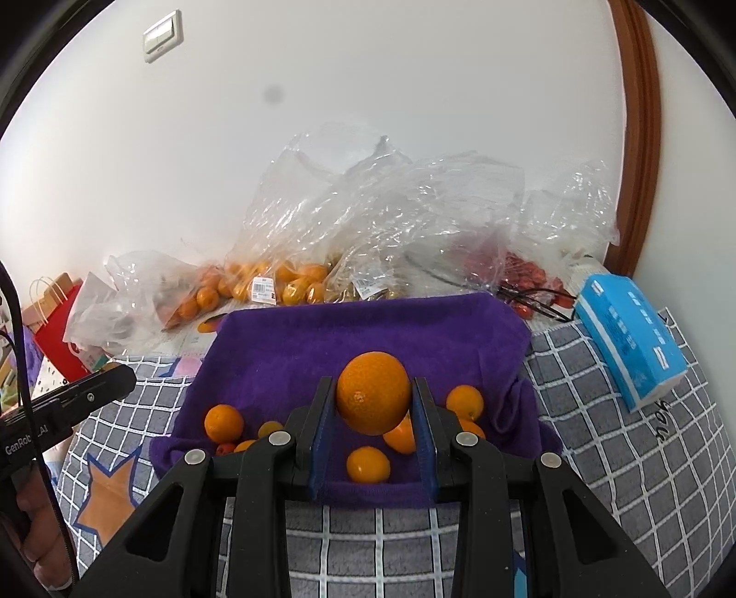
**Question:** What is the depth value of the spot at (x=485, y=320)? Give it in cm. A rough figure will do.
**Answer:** 29 centimeters.

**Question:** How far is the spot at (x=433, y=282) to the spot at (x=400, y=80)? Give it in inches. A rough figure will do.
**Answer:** 11 inches.

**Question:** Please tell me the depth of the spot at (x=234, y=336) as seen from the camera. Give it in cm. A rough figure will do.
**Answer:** 32 centimeters.

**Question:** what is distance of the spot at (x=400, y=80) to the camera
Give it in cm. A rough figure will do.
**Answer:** 29 centimeters.

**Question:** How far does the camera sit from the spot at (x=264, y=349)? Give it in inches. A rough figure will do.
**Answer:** 13 inches.

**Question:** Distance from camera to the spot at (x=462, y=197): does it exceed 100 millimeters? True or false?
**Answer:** True.

